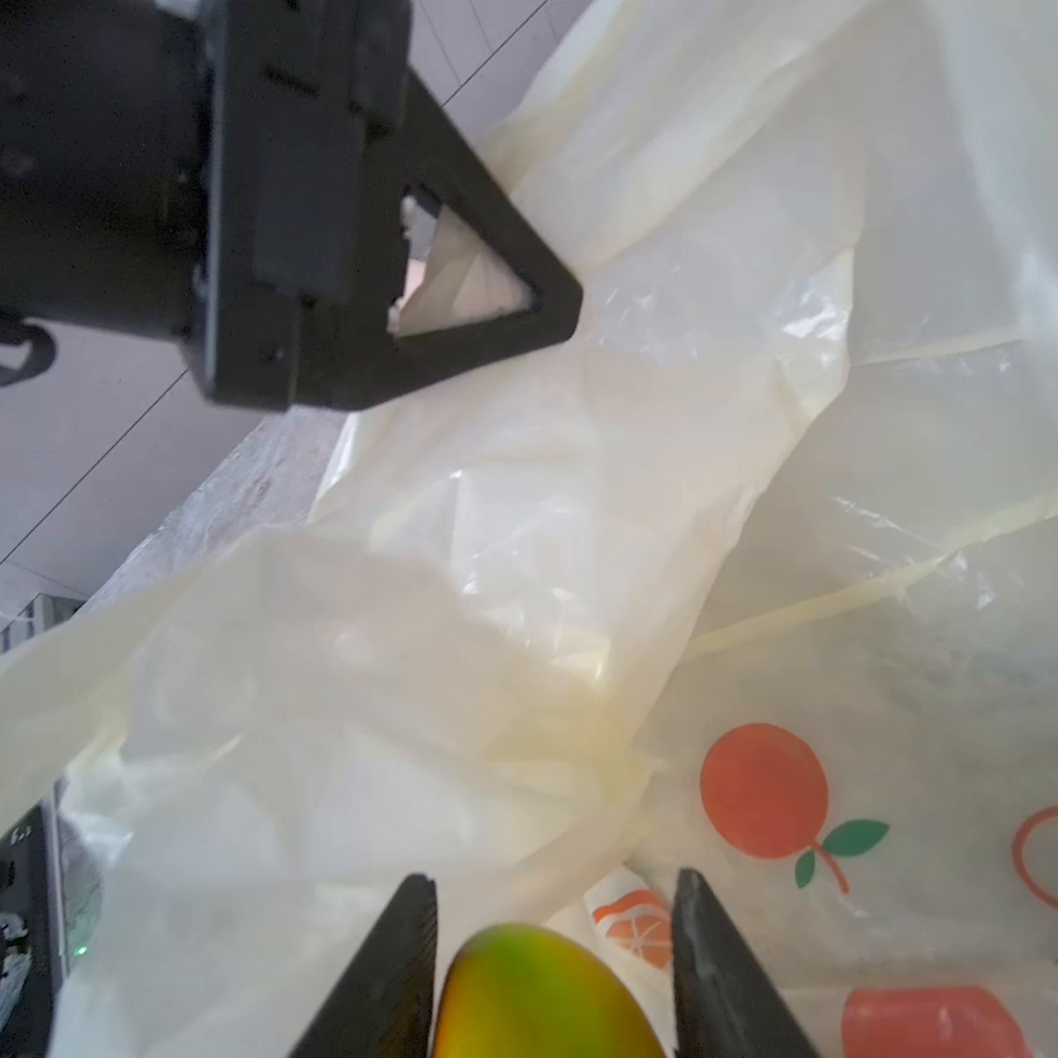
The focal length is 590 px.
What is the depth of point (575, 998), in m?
0.075
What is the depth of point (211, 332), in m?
0.113
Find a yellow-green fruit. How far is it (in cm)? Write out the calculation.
Pixel: (536, 1001)
Edges: (443, 991), (627, 991)
Size in pixels = 627 - 443 = 184 px
True size ≈ 2.4 cm
Distance = focal length * true size / size in pixels = 590 * 2.4 / 184 = 7.7 cm
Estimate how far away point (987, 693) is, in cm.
20.6
